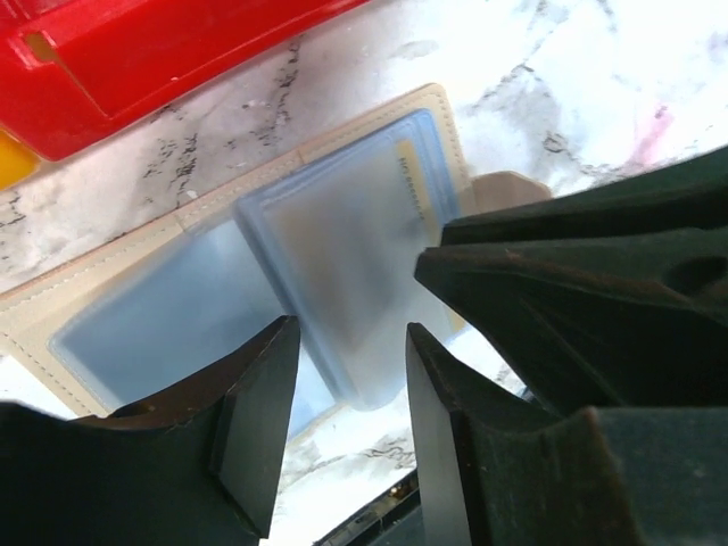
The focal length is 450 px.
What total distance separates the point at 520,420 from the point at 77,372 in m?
0.134

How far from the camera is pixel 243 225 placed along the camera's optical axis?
145 millimetres

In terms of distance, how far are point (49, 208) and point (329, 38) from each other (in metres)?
0.094

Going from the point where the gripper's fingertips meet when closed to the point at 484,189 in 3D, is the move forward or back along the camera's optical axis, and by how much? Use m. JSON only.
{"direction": "forward", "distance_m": 0.032}

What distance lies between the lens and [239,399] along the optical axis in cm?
8.4

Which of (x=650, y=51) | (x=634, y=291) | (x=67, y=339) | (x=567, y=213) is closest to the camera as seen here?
(x=634, y=291)

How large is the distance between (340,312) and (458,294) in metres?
0.057

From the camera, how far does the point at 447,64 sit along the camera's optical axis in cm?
15.6

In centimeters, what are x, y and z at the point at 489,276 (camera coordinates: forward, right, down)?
(11.3, 3.1, 0.0)

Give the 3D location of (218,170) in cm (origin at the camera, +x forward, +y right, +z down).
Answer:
(13.6, -4.5, -3.3)

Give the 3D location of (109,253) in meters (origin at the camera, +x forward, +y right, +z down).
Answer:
(0.130, -0.075, -0.007)

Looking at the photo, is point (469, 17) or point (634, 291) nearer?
point (634, 291)

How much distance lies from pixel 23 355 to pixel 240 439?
0.090 metres

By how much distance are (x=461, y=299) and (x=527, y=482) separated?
88 mm

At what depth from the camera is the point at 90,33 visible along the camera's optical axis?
0.247 feet

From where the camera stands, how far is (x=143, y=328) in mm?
142

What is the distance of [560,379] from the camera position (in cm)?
11.9

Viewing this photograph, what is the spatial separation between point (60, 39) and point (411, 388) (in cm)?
10.7

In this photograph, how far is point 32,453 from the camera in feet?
0.124

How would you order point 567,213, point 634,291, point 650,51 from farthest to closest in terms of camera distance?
point 650,51 > point 567,213 > point 634,291

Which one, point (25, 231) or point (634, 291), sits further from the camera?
point (25, 231)

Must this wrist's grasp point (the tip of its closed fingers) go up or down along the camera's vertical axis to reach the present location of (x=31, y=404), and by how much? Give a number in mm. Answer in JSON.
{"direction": "down", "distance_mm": 20}

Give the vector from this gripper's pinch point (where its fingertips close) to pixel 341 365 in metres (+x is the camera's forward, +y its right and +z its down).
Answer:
(0.029, -0.004, 0.016)

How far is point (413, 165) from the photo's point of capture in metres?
0.165

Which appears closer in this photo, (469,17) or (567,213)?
(567,213)

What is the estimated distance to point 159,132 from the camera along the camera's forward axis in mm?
126

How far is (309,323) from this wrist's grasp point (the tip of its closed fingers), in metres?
0.022
